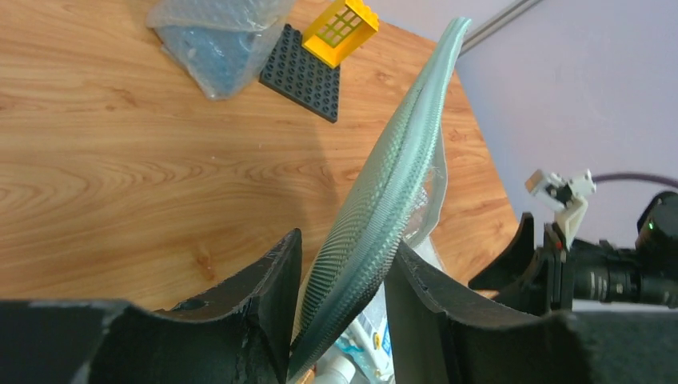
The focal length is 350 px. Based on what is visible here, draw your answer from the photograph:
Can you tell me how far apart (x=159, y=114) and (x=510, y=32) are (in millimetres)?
881

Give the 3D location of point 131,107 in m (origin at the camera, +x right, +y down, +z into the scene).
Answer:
(-0.209, -0.086, 0.334)

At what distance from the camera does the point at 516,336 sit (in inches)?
1.64

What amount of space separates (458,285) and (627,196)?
2.926 ft

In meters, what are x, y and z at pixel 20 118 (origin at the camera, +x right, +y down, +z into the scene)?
(-0.261, -0.062, 0.274)

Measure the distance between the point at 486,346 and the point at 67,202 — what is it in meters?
0.335

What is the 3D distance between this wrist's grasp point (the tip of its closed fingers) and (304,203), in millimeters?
292

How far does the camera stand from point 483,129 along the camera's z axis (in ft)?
3.128

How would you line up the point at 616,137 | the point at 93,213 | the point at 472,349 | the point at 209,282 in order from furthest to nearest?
the point at 616,137
the point at 209,282
the point at 93,213
the point at 472,349

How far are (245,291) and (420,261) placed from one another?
53mm

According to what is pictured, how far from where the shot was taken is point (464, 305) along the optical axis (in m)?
0.073

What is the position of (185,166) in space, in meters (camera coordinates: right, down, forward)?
(-0.163, -0.030, 0.351)

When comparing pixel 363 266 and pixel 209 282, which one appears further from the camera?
pixel 209 282

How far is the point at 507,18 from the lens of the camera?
34.27 inches

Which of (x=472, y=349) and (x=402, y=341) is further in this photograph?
(x=402, y=341)

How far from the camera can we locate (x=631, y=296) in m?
0.325

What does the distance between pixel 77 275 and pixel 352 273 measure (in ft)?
0.859

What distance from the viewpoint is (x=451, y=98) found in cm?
85.2

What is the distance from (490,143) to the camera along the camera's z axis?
0.946 meters

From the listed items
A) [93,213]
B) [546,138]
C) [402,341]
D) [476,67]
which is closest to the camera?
[402,341]

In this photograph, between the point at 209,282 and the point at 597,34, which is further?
the point at 597,34

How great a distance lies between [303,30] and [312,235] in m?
0.341

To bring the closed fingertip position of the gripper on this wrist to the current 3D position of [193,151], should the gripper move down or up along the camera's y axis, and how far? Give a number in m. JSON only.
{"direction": "up", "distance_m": 0.064}

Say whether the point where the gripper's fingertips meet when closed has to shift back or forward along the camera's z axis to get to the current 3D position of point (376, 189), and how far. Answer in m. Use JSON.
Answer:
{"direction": "back", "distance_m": 0.027}

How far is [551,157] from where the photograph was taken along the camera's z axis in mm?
847

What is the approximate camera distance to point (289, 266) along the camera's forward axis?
106 millimetres

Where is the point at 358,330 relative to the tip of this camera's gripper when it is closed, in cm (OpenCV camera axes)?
(1.5, 12.4, 21.1)
